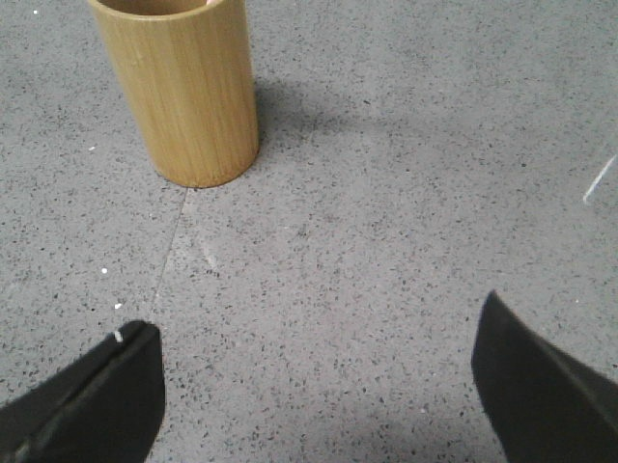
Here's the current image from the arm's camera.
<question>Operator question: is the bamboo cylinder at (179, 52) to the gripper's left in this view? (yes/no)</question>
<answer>yes</answer>
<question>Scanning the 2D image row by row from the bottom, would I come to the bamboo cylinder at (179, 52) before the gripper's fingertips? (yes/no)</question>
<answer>no</answer>
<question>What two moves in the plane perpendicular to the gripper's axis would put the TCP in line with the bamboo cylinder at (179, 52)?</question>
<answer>6.9 centimetres left / 6.5 centimetres up</answer>
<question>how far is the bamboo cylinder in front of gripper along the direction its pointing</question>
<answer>about 16.0 centimetres</answer>
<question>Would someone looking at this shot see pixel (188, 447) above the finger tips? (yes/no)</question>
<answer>no</answer>
